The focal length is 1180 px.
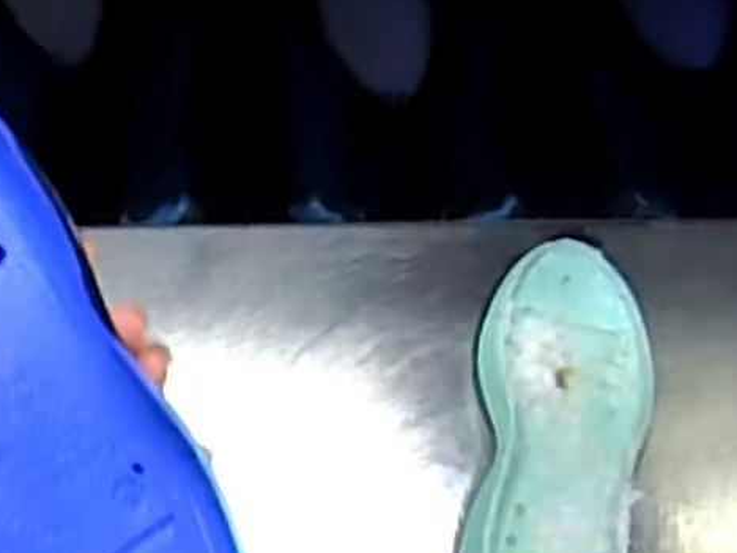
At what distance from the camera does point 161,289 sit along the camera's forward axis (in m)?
0.60

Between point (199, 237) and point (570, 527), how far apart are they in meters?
0.23

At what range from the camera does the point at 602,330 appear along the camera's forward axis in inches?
24.41

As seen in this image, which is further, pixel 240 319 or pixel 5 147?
pixel 240 319

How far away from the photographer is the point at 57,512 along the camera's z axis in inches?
12.15

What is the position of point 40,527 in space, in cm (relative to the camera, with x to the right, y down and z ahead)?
(-8.5, 6.5, 30.4)

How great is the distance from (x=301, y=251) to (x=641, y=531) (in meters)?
0.21

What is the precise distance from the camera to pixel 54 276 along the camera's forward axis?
0.32m

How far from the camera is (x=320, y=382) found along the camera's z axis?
1.970 ft

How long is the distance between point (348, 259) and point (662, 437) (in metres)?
0.18

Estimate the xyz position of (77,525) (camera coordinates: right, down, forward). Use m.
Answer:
(-0.077, 0.066, 0.311)

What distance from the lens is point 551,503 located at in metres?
0.57

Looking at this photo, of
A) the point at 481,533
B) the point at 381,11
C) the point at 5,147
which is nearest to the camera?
the point at 5,147

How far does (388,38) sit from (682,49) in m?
0.18

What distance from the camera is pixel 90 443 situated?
1.040ft

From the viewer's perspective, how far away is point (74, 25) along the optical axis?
696 millimetres

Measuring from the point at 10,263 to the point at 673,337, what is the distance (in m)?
0.42

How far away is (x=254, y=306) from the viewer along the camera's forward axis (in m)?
0.60

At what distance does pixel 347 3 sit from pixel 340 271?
202 millimetres

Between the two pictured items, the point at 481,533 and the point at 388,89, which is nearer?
the point at 481,533

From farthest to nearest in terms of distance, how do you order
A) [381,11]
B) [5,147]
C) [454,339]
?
[381,11] → [454,339] → [5,147]

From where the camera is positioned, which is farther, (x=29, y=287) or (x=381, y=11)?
(x=381, y=11)

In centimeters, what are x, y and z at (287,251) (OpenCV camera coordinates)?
(-4.3, -1.3, 62.4)
